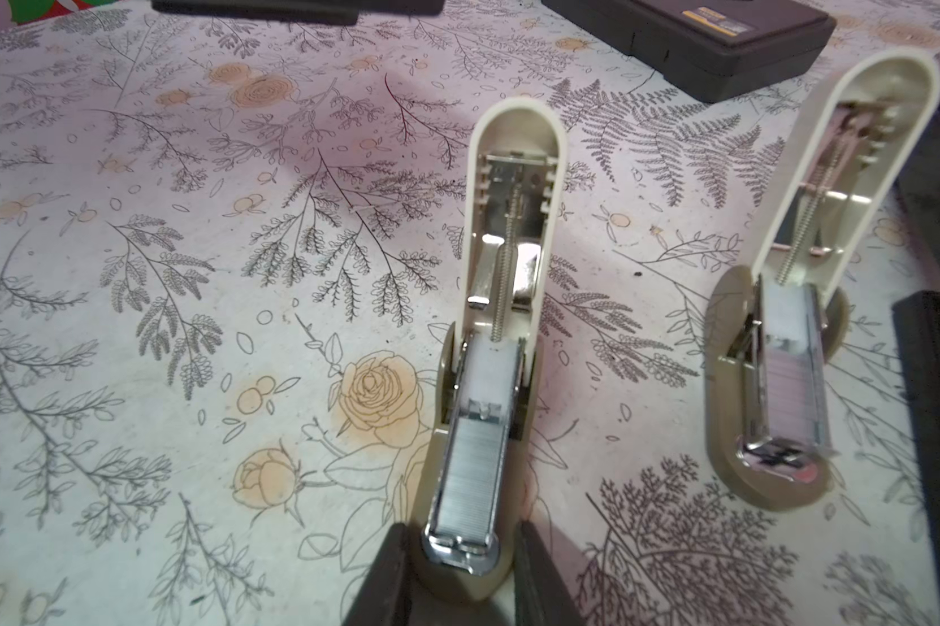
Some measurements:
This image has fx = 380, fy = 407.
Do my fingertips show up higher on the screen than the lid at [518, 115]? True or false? False.
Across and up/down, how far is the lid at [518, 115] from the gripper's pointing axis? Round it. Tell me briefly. Go 1cm to the right and 9cm up.
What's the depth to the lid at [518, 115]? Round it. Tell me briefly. The lid at [518, 115] sits 8cm from the camera.
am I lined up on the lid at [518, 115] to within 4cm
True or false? False.
